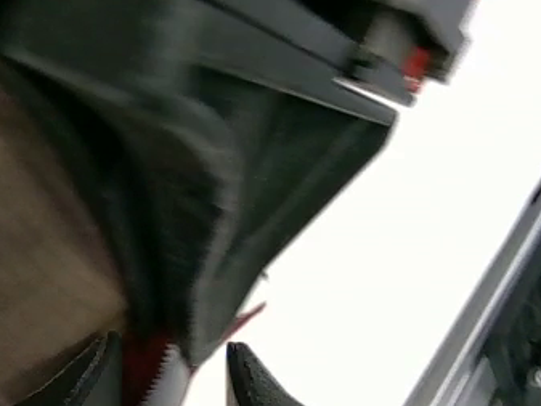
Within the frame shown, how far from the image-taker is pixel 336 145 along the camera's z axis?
133 mm

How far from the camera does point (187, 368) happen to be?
15.8 cm

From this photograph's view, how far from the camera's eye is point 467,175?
375 mm

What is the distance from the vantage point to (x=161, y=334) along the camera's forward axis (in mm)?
154

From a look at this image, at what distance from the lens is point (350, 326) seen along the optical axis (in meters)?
0.26

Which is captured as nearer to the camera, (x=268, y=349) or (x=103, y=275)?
(x=103, y=275)

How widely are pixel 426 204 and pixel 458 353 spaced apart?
0.08 m

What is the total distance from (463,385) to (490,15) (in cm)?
24.1

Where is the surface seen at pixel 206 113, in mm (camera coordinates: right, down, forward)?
(-8, -11, 77)

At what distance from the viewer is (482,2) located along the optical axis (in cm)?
42.3

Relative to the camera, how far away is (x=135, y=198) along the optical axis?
0.429 ft

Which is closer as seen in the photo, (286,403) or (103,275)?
(286,403)

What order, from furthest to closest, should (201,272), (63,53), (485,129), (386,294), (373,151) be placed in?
(485,129) > (386,294) > (373,151) > (201,272) > (63,53)

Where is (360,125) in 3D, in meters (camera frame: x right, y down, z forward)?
(0.018, -0.015, 0.135)

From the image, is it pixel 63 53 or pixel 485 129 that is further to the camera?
pixel 485 129

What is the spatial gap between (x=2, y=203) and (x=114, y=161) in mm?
44

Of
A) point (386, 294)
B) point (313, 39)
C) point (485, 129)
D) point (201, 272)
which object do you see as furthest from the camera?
point (485, 129)

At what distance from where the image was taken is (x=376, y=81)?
4.47 inches

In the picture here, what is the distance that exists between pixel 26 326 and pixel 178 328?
0.124ft

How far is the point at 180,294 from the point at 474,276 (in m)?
0.27

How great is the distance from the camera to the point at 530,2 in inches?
19.81

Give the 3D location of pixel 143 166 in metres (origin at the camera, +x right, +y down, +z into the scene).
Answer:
(-0.021, -0.006, 0.104)
